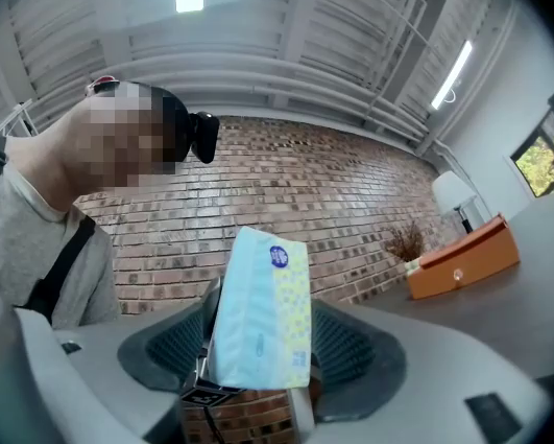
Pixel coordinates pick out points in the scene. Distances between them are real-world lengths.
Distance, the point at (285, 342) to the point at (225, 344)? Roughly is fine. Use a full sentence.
The point at (225, 344) lies at a distance from the point at (285, 342) of about 35 millimeters.
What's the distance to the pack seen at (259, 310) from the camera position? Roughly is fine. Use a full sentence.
The z-distance from the camera to the pack seen at (259, 310) is 88 millimeters.
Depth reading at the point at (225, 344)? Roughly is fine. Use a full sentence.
The point at (225, 344) has a depth from the camera of 72 millimeters.
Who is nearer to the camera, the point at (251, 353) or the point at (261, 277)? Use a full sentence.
In the depth comparison of the point at (251, 353) and the point at (261, 277), the closer one is the point at (251, 353).
